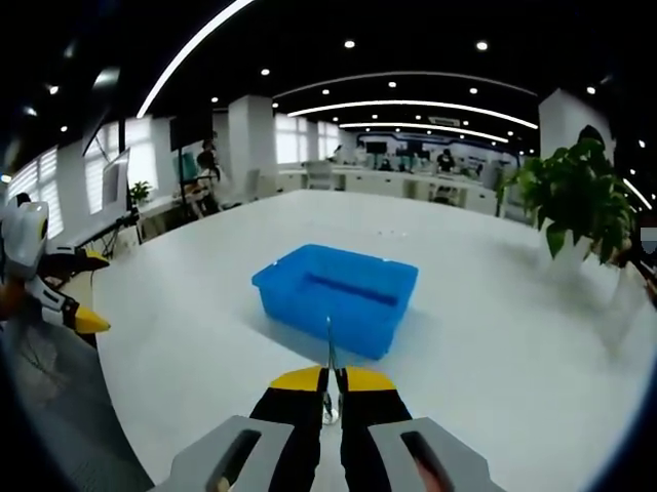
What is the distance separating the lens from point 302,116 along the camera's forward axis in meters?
4.88

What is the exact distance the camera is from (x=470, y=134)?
378.1 centimetres

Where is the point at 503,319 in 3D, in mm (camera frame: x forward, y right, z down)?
(224, 240, 77)

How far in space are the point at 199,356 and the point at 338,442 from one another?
0.17 metres

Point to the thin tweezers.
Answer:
(331,353)

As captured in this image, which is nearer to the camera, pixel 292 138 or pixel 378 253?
pixel 378 253

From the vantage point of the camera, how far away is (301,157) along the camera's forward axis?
5232mm

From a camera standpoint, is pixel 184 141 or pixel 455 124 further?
pixel 455 124

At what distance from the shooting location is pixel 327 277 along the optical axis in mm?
318

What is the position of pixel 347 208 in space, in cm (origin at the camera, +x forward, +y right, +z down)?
(75.3, 5.9, -19.6)

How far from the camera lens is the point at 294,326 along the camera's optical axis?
24.1 cm

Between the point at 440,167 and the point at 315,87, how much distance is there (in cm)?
328.3

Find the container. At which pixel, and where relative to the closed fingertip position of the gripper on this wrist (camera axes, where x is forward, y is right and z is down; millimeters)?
(335, 293), offset (173, 2, -20)

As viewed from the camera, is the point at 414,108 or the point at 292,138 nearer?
the point at 414,108

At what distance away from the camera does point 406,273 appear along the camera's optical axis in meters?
0.26

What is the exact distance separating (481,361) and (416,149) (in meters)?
5.61

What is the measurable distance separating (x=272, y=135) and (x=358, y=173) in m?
2.59

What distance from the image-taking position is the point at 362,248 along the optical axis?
44.0 centimetres

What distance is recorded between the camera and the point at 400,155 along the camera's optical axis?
4561mm
